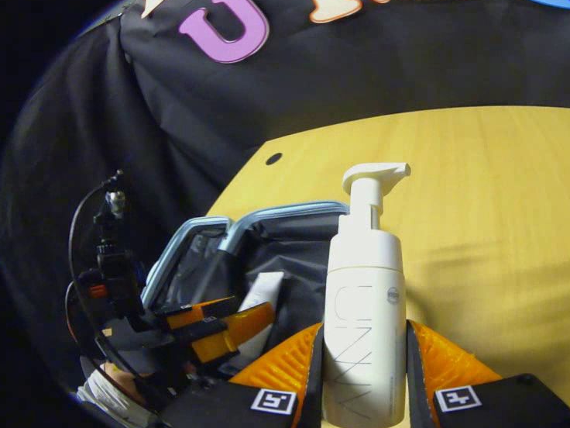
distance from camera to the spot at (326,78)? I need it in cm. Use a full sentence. In this image, the depth of the spot at (326,78) is roughly 58.0 centimetres.
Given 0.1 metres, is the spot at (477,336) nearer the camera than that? No.
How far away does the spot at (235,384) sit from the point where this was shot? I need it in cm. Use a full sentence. The distance between the lens and the spot at (235,384) is 7.0 centimetres.
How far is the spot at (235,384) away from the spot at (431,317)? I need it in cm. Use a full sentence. As the crow flies, the spot at (235,384) to the spot at (431,317) is 24.7 centimetres.
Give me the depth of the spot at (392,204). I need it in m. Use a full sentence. Seen from the camera, the spot at (392,204) lies at a depth of 0.374 metres.
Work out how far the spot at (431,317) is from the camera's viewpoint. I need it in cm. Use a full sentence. The z-distance from the camera to the spot at (431,317) is 22.1 centimetres.
